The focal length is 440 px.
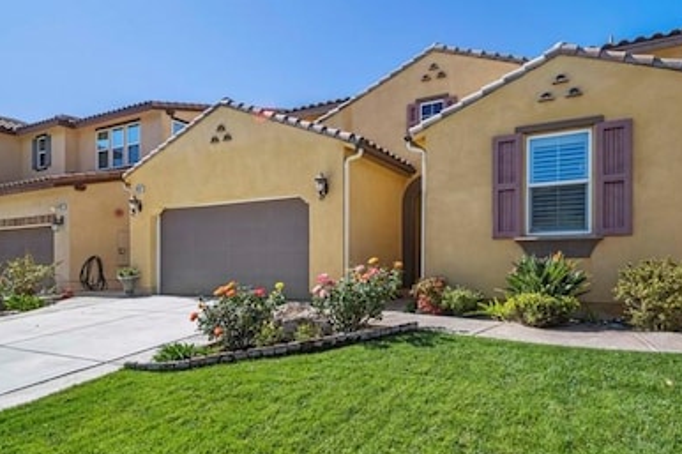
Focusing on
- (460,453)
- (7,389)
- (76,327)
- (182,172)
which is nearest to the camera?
(460,453)

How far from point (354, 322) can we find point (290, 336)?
3.24ft

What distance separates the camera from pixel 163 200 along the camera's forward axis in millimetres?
14165

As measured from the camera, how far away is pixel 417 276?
41.6ft

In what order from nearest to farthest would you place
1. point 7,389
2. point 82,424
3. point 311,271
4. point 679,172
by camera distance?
point 82,424 → point 7,389 → point 679,172 → point 311,271

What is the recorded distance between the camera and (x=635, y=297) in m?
6.81

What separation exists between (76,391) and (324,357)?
2.86 metres

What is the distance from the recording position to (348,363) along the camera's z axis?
554 cm

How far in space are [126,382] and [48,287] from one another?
1302cm

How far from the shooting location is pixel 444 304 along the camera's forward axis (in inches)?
335

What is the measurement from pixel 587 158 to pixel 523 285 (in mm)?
2792

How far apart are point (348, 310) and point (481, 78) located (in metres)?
9.09

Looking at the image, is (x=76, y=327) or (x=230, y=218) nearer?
(x=76, y=327)

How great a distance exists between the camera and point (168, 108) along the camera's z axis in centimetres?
1818

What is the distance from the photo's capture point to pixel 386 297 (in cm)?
721

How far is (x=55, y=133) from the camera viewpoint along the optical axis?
68.9 ft

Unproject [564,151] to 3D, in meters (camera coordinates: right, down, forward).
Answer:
(4.45, -1.49, 8.23)

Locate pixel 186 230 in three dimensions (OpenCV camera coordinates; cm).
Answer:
(-447, 10, 1389)

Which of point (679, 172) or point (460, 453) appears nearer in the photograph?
point (460, 453)

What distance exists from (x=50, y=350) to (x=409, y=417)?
6361 mm

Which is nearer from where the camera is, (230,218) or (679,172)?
(679,172)

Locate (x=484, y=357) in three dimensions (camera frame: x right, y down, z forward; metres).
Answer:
(1.83, 1.63, 5.35)

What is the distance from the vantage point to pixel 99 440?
417cm
